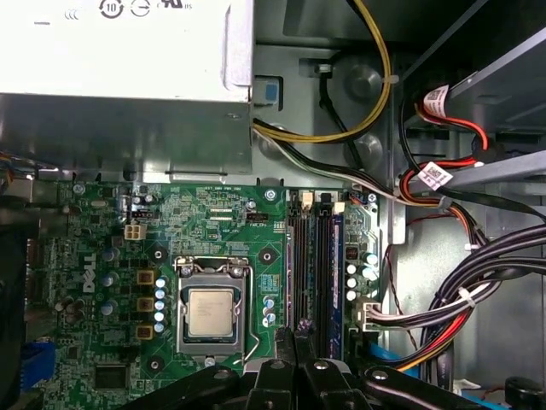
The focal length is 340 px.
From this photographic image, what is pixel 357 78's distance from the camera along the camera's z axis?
0.260m

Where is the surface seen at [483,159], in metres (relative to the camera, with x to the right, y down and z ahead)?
(0.109, -0.026, 0.173)

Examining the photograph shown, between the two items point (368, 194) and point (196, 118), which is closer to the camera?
point (196, 118)

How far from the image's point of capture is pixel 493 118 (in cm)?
22.3

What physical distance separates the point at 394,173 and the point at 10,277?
250 millimetres

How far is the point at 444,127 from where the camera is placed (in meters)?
0.250

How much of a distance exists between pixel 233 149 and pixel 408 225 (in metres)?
0.161

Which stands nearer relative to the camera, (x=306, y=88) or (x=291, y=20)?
(x=291, y=20)

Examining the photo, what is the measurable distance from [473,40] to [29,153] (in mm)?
245

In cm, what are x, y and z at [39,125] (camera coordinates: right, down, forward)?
(-9.1, -3.2, 13.0)

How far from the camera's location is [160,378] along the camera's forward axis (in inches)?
9.06

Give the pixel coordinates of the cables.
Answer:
(478, 283)

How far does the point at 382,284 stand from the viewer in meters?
0.252

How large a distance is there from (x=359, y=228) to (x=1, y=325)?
22.0 centimetres

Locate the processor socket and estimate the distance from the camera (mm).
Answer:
(211, 312), 229 mm

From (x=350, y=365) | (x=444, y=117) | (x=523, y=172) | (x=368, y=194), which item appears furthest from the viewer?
(x=368, y=194)

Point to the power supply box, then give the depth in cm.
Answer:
[120, 69], 9.7 cm

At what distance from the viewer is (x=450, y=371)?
0.612ft

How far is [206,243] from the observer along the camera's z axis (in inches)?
9.30

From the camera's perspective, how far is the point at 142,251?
233mm
